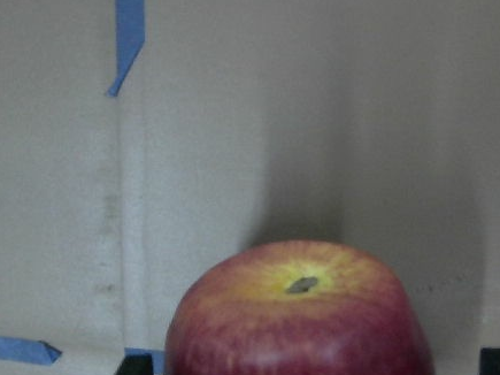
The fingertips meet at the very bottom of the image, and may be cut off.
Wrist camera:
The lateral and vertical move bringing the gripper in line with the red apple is 6mm to the left and 20mm up.
